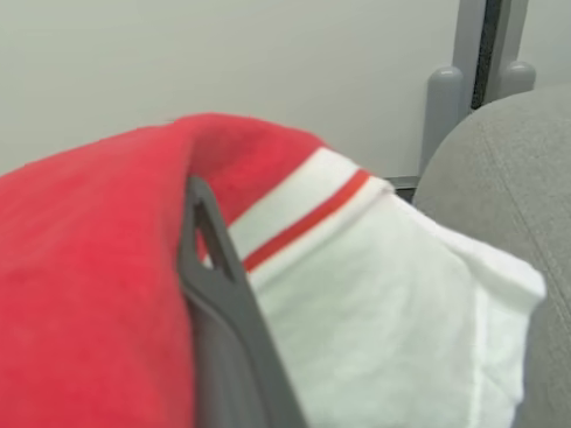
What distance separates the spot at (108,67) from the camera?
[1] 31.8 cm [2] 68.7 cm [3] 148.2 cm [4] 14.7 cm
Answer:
[2]
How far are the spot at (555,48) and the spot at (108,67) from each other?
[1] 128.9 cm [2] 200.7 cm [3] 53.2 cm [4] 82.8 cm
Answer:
[3]
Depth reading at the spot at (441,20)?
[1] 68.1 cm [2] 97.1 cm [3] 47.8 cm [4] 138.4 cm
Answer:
[1]
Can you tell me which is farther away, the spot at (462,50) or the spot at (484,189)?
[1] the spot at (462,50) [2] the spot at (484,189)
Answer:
[1]
